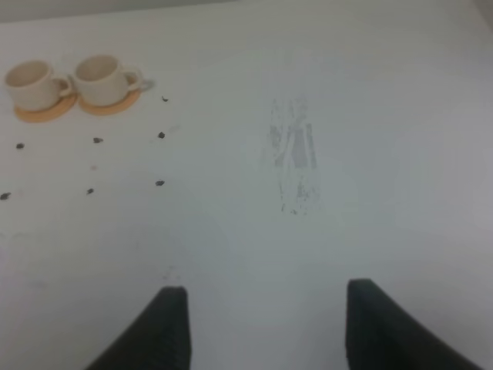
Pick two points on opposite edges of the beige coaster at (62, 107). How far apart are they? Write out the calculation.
Real size ~ 6.6 cm
Edge pixels: (17, 117), (73, 104)
Size in the image = sqrt((73 - 17)**2 + (117 - 104)**2) = 57 px
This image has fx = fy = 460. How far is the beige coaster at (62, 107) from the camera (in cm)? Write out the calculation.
Depth = focal length * real size / size in the image = 460 * 6.6 / 57 = 53.3 cm
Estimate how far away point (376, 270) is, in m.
0.388
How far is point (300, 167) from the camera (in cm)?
47.0
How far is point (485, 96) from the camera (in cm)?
51.6
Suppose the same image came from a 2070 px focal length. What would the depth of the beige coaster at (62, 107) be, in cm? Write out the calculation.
Depth = focal length * real size / size in the image = 2070 * 6.6 / 57 = 239.7 cm
